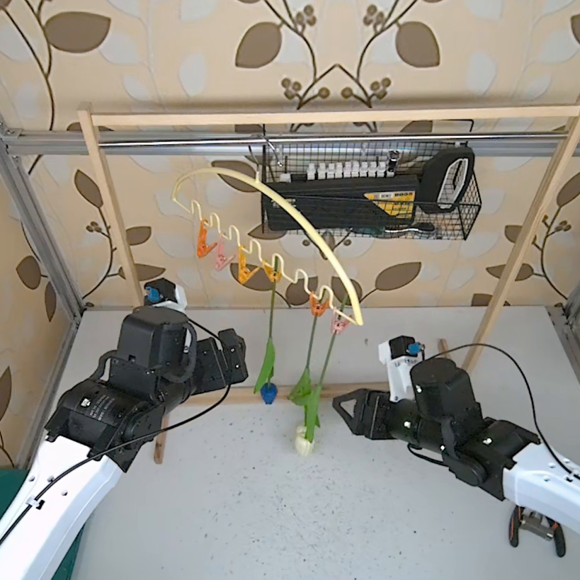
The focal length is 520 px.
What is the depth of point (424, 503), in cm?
93.4
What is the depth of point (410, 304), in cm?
124.5
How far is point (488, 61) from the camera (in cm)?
83.9
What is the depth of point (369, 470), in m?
0.976
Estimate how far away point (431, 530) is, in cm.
89.8
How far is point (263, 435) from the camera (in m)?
1.016
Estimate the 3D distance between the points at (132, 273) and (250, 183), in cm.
22.5
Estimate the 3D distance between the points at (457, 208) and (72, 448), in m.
0.777
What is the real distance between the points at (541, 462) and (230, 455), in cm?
59.6
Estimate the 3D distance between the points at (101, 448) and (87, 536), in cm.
54.0
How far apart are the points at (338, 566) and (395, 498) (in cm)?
16.2
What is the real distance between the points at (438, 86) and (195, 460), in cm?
78.8
